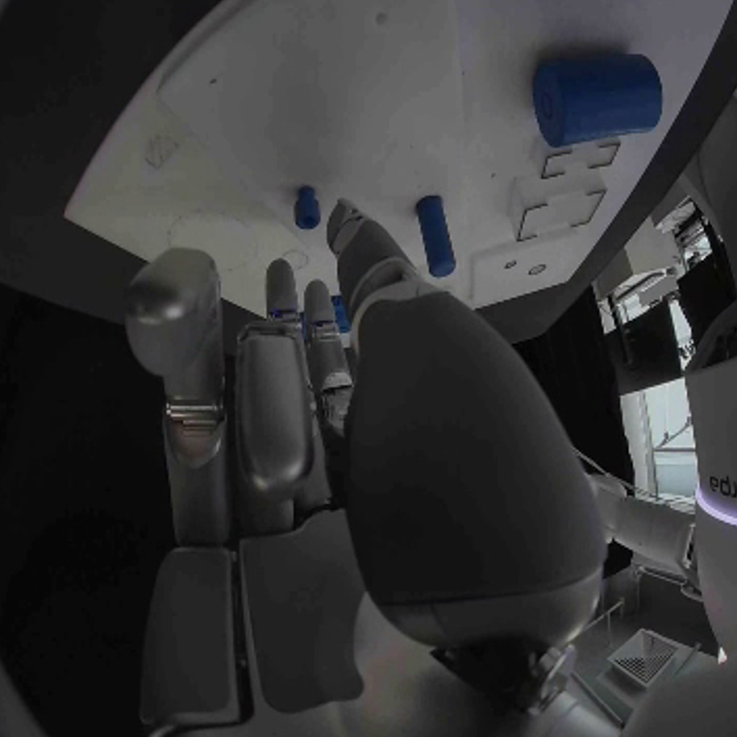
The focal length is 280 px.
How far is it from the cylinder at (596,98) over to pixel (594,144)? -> 5.8 cm
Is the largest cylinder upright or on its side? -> on its side
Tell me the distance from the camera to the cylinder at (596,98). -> 7.1 cm
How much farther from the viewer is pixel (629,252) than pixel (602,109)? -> 94.9 cm
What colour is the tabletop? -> white
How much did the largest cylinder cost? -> The photo can't show what the cylinder cost.
